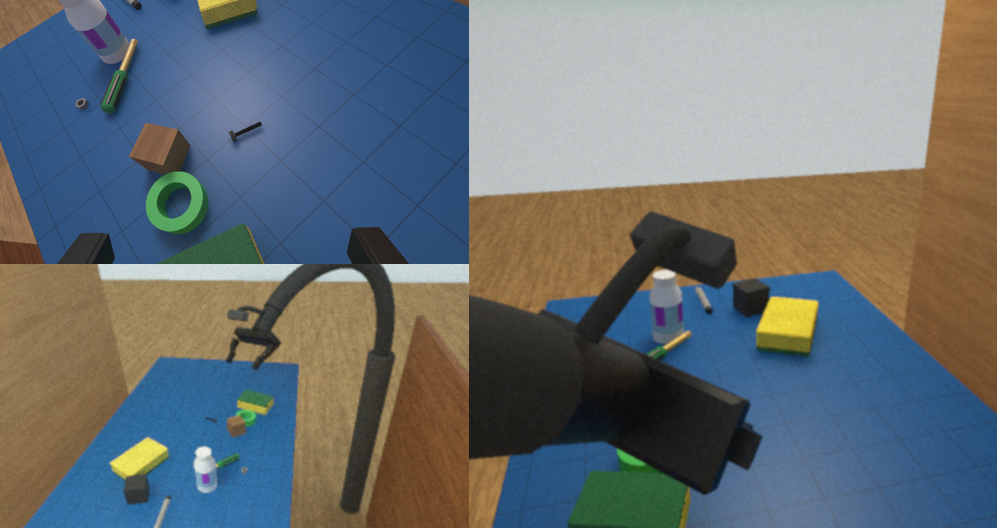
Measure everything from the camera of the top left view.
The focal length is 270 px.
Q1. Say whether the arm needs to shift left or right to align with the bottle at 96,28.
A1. Going by the photo, left.

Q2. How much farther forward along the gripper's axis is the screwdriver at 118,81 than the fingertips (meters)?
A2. The screwdriver at 118,81: 0.238 meters.

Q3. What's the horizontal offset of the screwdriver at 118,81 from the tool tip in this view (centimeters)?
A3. 13.4 centimeters left, roughly.

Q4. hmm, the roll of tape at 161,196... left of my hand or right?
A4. It's left for the roll of tape at 161,196.

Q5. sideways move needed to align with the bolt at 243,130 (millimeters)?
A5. Approximately 14 millimeters right.

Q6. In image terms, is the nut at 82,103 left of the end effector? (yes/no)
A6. Yes.

